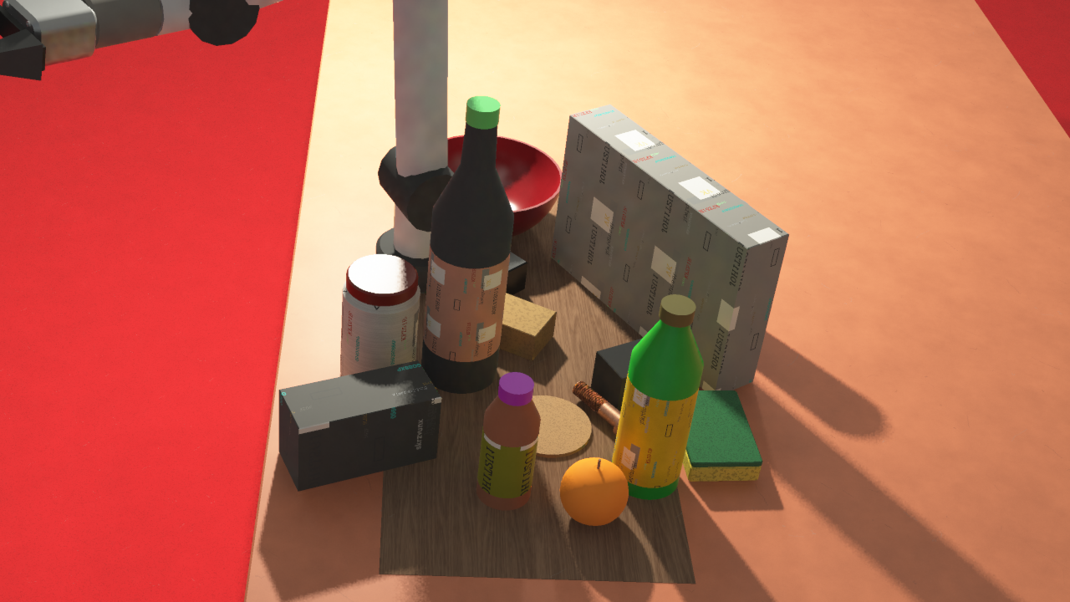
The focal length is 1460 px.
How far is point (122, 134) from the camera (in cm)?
302.9
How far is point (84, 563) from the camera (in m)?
2.080
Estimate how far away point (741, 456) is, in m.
1.364
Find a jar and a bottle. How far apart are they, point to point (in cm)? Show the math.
Jar: at (379, 313), depth ~ 135.5 cm
Bottle: at (468, 262), depth ~ 134.1 cm
Gap across the image ~ 9.6 cm
Depth gap = 135.5 - 134.1 = 1.4 cm
Total distance = sqrt(gap across the image**2 + depth gap**2) = sqrt(9.6**2 + 1.4**2) = 9.7 cm
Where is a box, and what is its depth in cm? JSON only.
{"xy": [665, 242], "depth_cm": 146.0}
